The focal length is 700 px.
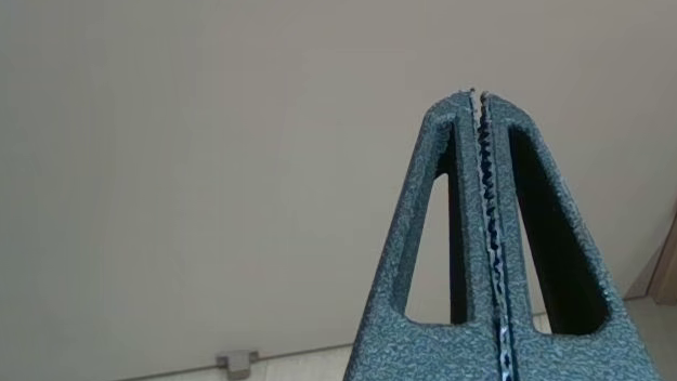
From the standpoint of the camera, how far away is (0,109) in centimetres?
68.3

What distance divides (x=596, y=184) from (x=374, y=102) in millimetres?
321

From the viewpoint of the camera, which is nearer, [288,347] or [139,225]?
[139,225]

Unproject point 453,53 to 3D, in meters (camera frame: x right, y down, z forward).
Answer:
(0.117, -0.141, 0.705)

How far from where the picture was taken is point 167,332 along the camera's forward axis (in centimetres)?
90.9

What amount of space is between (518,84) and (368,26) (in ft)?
0.60

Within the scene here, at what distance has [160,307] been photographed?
87.9 cm

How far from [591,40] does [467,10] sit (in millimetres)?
148

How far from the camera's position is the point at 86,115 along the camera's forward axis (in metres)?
0.70

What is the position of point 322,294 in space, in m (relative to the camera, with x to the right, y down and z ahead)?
(-0.020, 0.132, 0.903)

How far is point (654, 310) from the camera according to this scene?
988mm

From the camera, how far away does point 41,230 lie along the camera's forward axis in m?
0.78

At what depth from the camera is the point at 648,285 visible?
0.99m

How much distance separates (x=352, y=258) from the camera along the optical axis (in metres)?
0.87

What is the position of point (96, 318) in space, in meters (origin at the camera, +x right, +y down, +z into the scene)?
(-0.287, 0.152, 0.874)

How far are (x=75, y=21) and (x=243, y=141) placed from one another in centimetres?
19.7

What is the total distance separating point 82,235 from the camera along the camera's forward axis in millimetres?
791

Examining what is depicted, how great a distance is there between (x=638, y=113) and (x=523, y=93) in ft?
0.52

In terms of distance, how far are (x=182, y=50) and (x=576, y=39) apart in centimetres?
40.0

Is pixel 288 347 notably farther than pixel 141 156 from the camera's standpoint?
Yes
